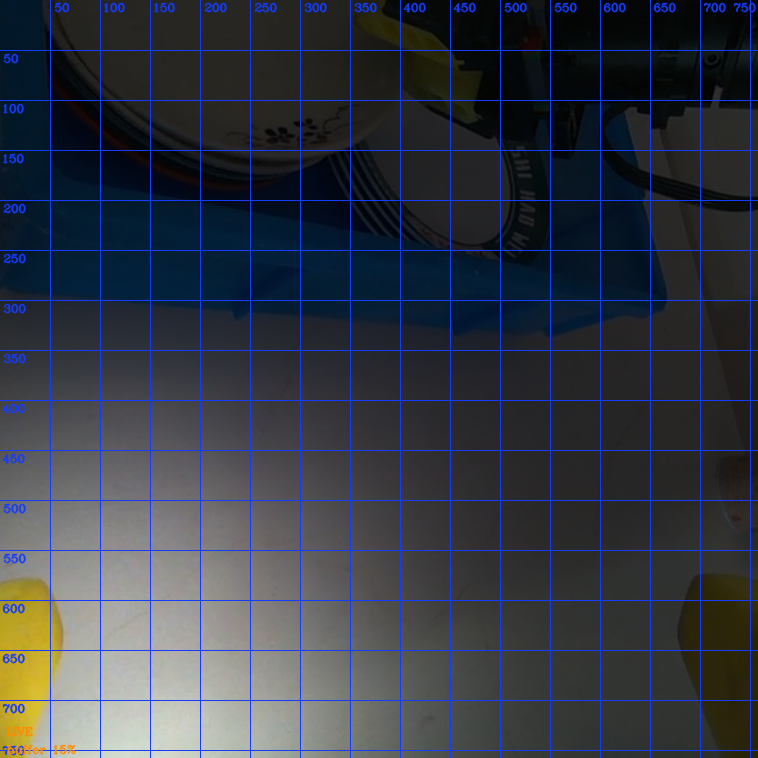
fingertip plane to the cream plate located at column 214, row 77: 9.5 in
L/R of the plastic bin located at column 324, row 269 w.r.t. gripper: Left
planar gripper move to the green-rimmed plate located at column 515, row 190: Right 4.0 in / up 0.2 in
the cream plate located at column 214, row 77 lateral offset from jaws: Left 2.7 in
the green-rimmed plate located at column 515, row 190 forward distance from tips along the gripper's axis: 14.4 in
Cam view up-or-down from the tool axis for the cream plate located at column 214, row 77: Up
